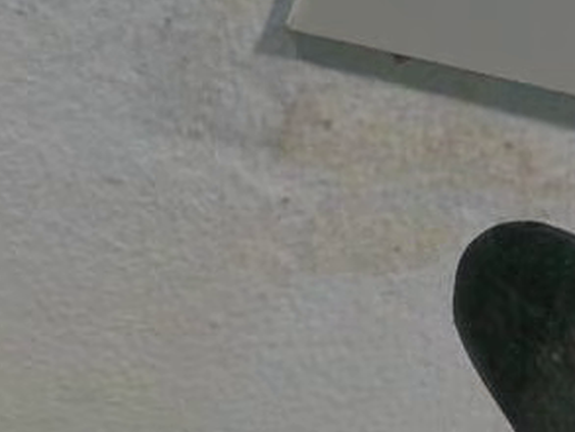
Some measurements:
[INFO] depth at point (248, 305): 20 cm
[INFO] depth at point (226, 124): 16 cm
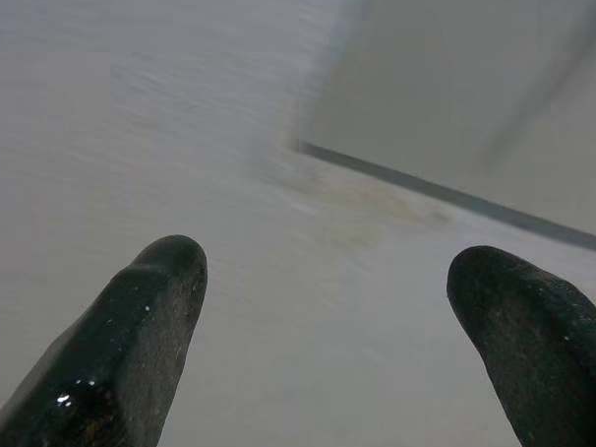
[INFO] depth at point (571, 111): 21 cm
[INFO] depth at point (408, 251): 26 cm
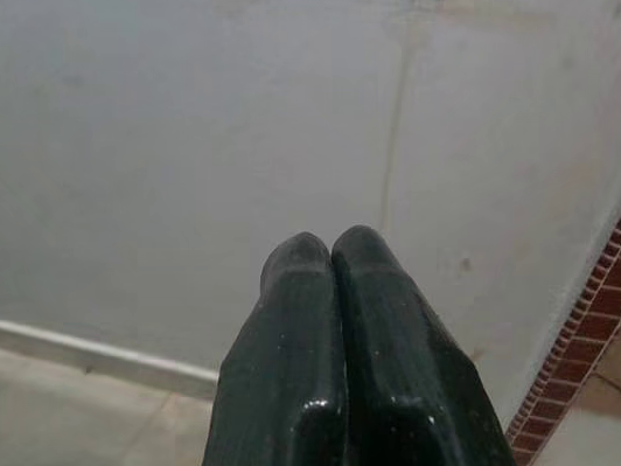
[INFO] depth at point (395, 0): 56 cm
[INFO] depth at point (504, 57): 57 cm
